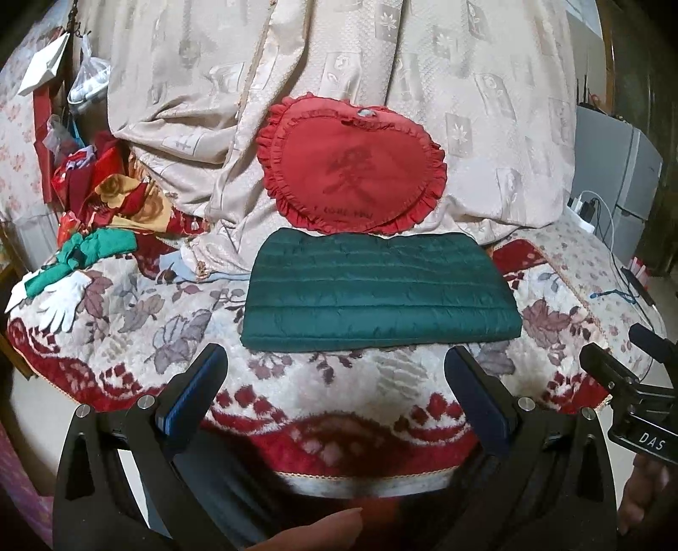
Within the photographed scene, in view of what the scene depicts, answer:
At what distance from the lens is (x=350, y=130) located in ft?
1.644

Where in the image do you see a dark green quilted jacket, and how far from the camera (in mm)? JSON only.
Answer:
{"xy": [377, 293], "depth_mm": 373}

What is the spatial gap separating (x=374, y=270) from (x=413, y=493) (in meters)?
0.380

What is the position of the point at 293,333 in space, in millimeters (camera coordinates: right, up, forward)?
(-59, -78, 356)

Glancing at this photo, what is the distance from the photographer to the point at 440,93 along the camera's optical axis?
57.7 centimetres

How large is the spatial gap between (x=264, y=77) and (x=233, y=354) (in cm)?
67.2

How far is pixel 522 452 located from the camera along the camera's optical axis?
47 millimetres

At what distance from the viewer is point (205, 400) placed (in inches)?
3.45

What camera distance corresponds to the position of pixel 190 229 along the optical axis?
0.662 m

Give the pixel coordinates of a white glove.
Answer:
(64, 305)

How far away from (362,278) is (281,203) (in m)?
0.330

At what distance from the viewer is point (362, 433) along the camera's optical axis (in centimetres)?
29.7

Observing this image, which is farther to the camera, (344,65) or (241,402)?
(344,65)

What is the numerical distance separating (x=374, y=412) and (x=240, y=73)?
92.0 cm

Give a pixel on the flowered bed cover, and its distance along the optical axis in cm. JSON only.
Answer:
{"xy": [140, 322], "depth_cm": 42.0}

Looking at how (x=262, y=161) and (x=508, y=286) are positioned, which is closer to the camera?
(x=508, y=286)

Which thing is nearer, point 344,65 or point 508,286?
point 508,286

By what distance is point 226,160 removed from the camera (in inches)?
23.12

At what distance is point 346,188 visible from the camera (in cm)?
55.8

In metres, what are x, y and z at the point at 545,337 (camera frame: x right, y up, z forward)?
(0.438, -0.125, 0.406)

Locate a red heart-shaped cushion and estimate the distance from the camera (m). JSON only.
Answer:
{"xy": [352, 174], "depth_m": 0.545}

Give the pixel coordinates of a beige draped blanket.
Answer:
(445, 64)
